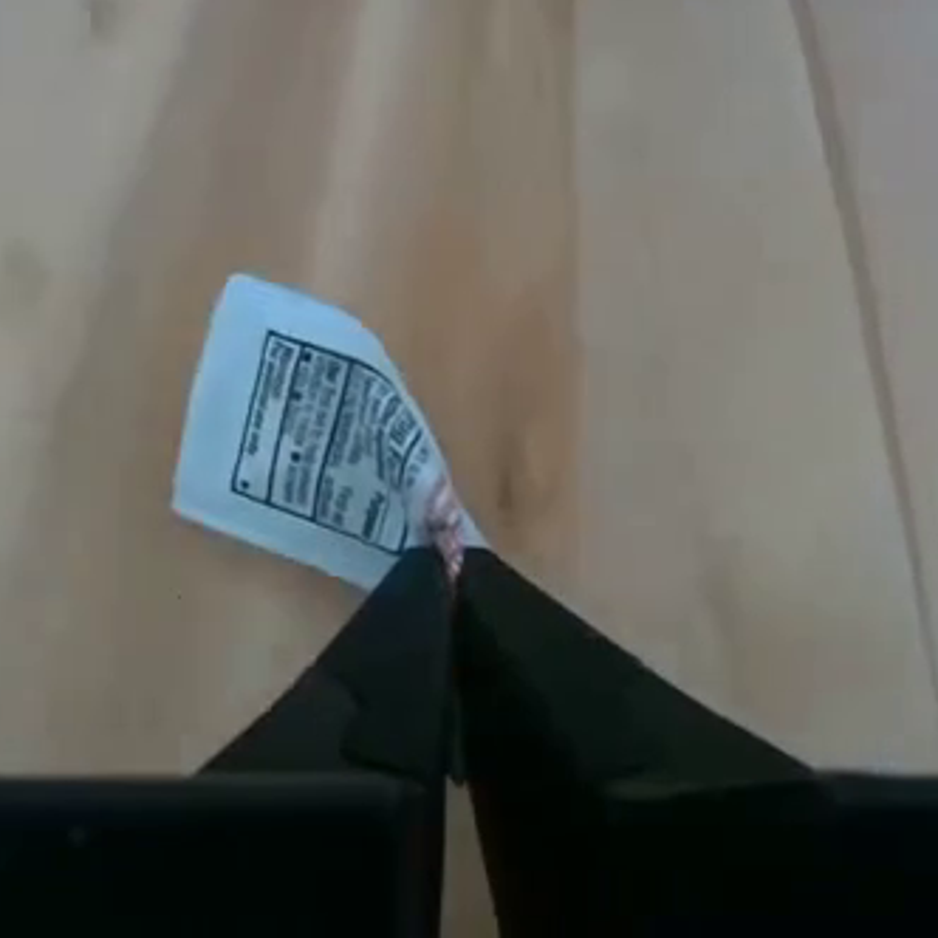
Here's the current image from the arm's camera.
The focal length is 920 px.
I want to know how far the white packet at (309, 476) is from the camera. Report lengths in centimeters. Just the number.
12.1
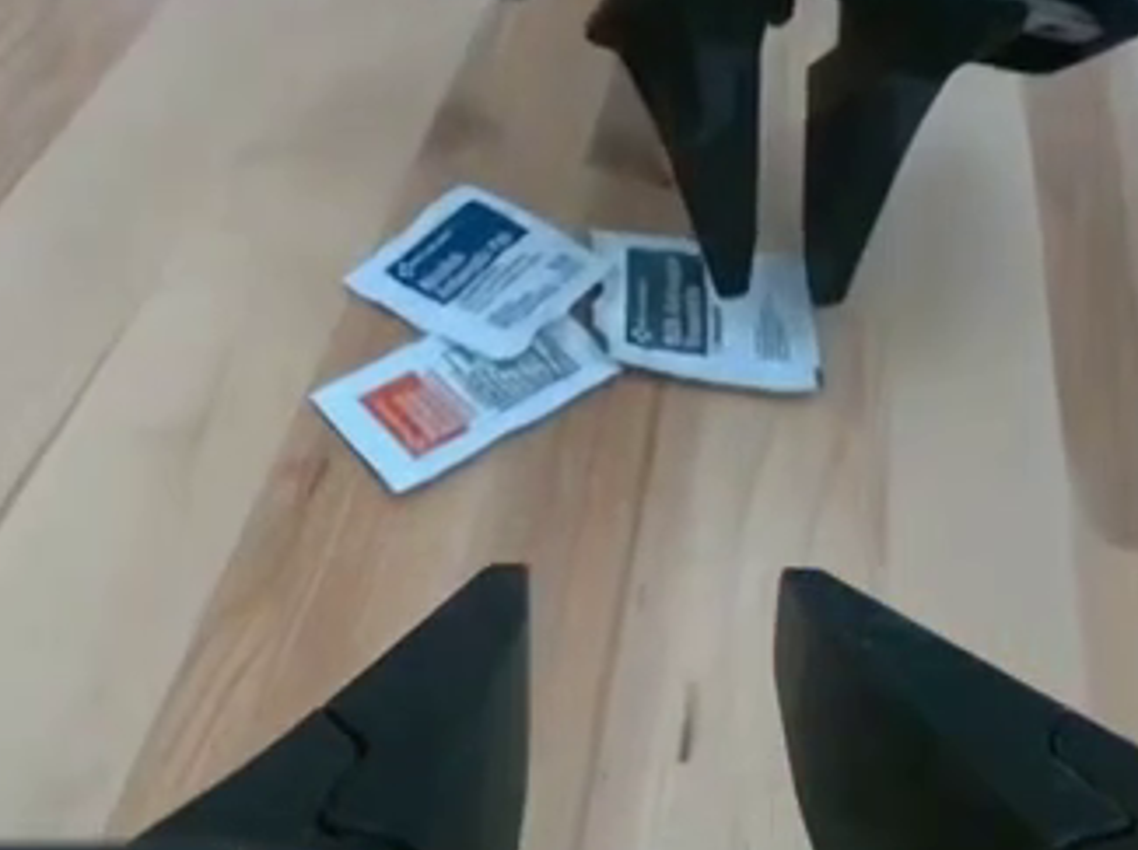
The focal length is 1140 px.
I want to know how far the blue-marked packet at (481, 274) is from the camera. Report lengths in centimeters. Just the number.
28.0
